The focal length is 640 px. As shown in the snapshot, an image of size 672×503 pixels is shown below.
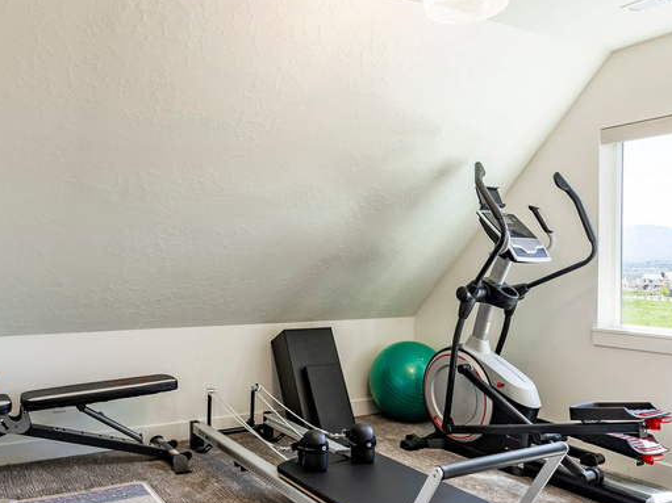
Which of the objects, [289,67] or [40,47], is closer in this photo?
[40,47]

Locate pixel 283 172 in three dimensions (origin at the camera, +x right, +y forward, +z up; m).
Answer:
(-0.31, 3.63, 0.44)

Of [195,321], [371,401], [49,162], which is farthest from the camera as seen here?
[371,401]

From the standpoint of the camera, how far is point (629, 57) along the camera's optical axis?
3.96 m

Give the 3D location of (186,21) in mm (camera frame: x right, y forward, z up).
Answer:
(-646, 2710, 976)

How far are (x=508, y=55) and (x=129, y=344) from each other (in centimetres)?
287

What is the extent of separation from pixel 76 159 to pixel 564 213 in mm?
2995

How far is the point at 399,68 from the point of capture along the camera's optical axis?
11.2 feet

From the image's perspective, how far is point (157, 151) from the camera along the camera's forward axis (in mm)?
3162

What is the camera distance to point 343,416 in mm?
4511

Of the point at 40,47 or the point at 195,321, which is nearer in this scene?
the point at 40,47

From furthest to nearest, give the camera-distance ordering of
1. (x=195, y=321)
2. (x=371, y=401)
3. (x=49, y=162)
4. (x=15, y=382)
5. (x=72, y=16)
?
(x=371, y=401) → (x=195, y=321) → (x=15, y=382) → (x=49, y=162) → (x=72, y=16)

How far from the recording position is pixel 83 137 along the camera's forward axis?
293 cm

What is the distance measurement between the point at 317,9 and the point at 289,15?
0.13 meters

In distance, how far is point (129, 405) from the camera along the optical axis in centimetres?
404

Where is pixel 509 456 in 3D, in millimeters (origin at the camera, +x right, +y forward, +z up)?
(562, 2178, -680)

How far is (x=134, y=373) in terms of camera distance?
410cm

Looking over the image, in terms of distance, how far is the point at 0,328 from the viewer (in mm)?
3605

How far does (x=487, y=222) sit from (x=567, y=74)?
1.03 m

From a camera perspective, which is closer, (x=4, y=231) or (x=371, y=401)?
(x=4, y=231)

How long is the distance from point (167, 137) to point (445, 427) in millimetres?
2380

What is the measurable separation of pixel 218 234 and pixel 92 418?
136 cm

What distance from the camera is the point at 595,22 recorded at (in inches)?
140
